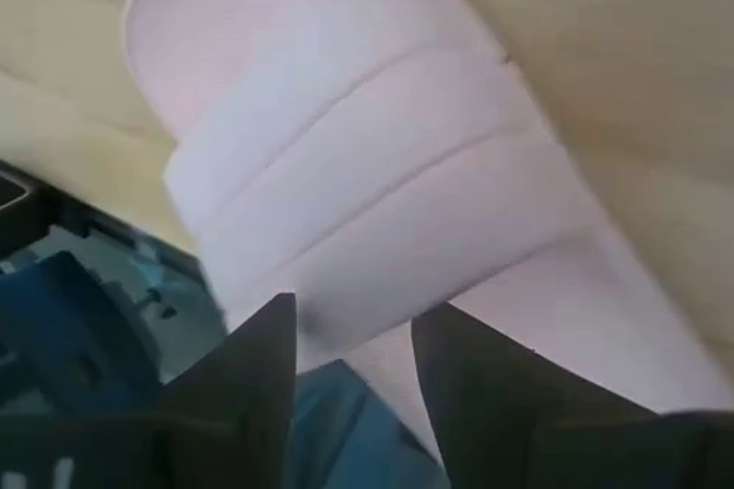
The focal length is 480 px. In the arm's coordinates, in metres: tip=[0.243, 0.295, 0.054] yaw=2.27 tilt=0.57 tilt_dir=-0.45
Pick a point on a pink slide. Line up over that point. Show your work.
Pink slide: pixel (383, 194)
Where the gripper would land: (360, 306)
Gap right in the image ≈ -0.001 m
Gap up in the image ≈ 0.023 m
Image right, in the arm's axes = (cos(yaw), sin(yaw)) = (cos(2.27), sin(2.27)) = (-0.644, 0.765)
Image up, in the arm's axes = (-sin(yaw), cos(yaw)) = (-0.765, -0.644)
Move = gap right × image right + gap up × image up = -0.001 × (-0.644, 0.765) + 0.023 × (-0.765, -0.644) = (-0.017, -0.016) m
Target = tip + move = (0.243, 0.295) + (-0.017, -0.016) = (0.226, 0.279) m
Length of the move = √((-0.017)² + (-0.016)²) = 0.023 m
Lined up before the move (within 0.02 m)? 0.023 ≥ 0.02, so no
